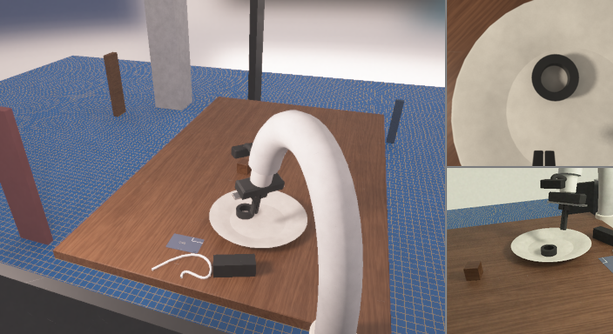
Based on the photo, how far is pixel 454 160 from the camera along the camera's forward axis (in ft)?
0.679

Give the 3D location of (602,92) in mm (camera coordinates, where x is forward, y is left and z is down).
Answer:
(191, -86, 11)

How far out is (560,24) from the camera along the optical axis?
19.1 cm

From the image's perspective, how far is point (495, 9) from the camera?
0.696ft

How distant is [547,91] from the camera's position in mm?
178

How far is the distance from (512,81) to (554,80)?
51 mm

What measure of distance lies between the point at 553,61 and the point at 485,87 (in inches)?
3.31

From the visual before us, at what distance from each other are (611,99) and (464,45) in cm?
19.2

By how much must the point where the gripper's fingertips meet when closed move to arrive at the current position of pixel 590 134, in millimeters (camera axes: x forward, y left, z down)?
(52, -60, -2)

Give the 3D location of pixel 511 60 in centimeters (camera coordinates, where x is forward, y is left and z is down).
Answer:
(19.8, 2.2, -2.7)

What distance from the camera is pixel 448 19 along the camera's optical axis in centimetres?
21.7

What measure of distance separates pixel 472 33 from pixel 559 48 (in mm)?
111

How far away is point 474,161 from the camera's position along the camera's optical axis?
0.185 m

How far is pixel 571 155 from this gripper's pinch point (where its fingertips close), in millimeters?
68

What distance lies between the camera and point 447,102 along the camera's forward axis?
212 mm

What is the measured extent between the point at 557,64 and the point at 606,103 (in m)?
0.075

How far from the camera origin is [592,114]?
19.1cm

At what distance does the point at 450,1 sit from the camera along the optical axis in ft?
0.716

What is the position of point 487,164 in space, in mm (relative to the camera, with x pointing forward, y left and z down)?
(187, 47, 92)

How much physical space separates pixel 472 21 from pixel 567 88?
0.145 metres
